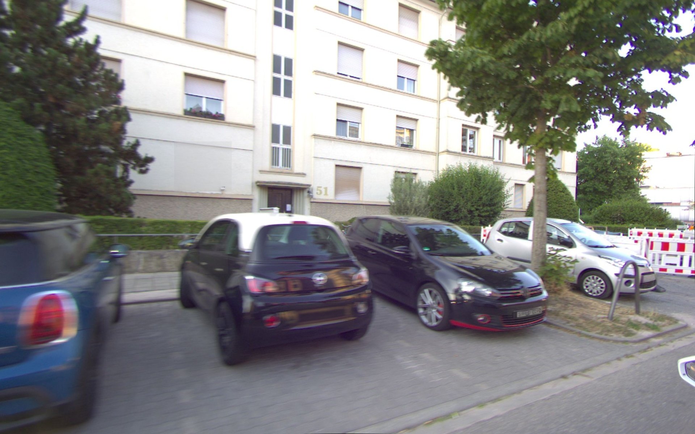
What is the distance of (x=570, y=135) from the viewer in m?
7.21

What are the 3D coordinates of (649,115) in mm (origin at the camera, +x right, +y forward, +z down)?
(5093, 6061, -1709)

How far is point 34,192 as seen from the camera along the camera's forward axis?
27.1ft

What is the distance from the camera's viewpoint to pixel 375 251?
13.7ft

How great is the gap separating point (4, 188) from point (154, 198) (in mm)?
6297

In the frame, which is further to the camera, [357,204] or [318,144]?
[357,204]

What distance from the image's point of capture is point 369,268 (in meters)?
4.04

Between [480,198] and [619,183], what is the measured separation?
35055 mm

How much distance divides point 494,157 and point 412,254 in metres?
21.6

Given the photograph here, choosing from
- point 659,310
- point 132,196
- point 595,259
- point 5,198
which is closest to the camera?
point 659,310

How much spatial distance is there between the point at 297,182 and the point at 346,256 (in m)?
13.1

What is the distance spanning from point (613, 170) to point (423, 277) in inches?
1685

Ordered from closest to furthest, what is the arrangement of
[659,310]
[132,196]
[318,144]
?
[659,310]
[132,196]
[318,144]

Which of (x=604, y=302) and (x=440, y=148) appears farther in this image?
(x=440, y=148)

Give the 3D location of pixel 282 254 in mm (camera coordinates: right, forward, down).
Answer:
(-698, 3657, 346)

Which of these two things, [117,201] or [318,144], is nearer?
[117,201]

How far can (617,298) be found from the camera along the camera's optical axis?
23.1 ft

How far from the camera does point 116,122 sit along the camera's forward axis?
30.1ft

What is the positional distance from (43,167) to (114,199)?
1.59 m

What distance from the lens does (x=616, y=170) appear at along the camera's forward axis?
3808 centimetres

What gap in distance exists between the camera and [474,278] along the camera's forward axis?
456 cm

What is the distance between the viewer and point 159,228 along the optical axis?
322 inches

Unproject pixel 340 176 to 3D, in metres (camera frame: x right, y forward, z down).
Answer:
(-0.51, 18.41, -2.14)
